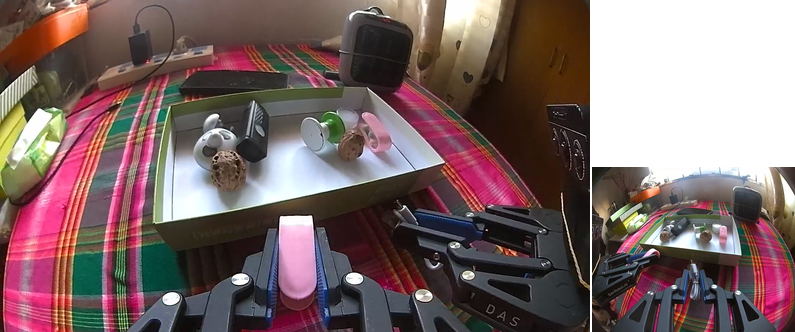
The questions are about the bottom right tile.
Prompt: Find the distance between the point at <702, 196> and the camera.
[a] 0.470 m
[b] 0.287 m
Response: [a] 0.470 m

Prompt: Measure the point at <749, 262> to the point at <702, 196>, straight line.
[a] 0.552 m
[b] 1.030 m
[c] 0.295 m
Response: [a] 0.552 m

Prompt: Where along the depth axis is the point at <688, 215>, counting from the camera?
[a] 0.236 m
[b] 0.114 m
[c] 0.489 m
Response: [a] 0.236 m

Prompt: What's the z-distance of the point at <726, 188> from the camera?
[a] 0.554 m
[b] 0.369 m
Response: [b] 0.369 m

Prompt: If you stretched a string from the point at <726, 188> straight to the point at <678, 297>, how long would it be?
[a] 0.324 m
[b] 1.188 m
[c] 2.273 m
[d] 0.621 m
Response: [d] 0.621 m

